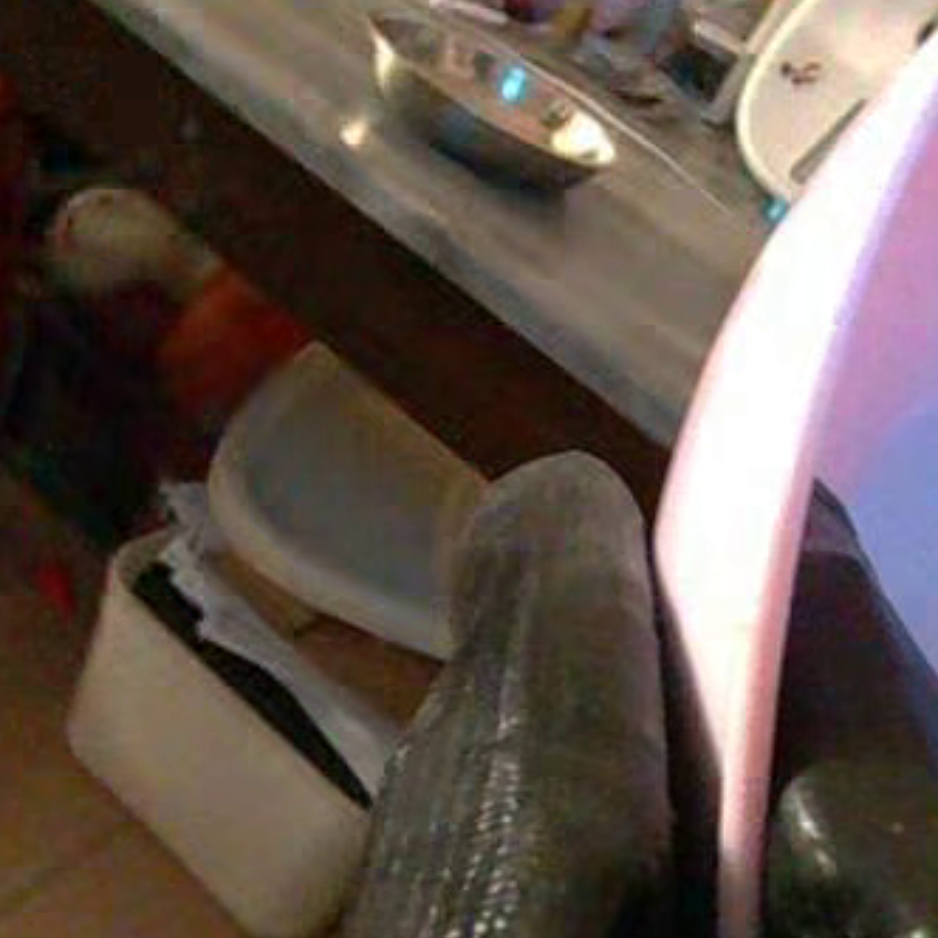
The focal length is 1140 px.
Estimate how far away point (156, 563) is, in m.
0.883
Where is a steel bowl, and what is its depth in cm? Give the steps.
Pixel: (473, 128)
Endpoints: (373, 43), (601, 169)
Apparent size = √((601 − 373)² + (169 − 43)²) = 260 px
Real size ≈ 11.8 cm
Distance from the camera = focal length × real size ÷ apparent size = 1140 × 11.8 ÷ 260 = 51.7 cm
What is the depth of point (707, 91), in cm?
97.2
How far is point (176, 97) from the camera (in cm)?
51.3
